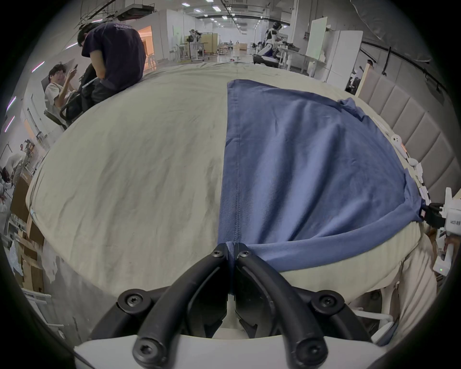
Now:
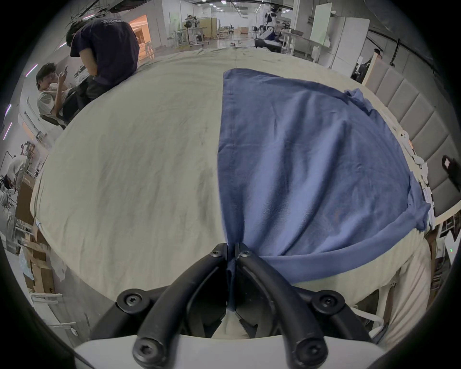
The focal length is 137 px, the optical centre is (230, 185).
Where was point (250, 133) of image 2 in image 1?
[254, 130]
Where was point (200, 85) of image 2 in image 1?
[206, 92]
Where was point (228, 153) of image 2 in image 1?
[234, 146]
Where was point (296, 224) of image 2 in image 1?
[301, 205]
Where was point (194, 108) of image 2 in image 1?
[202, 109]
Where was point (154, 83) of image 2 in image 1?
[161, 88]
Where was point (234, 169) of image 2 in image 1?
[241, 157]
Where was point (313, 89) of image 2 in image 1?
[308, 99]
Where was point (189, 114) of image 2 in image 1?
[198, 114]
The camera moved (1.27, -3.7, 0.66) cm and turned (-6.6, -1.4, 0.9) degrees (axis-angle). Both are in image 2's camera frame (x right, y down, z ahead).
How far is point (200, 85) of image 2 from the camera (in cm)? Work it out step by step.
Match in image 1: (206, 92)
Lens distortion: too large to triangulate
Estimated depth ~ 27.4 cm
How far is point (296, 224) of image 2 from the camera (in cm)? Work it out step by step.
Match in image 1: (301, 205)
Lens distortion: too large to triangulate
Estimated depth ~ 13.4 cm
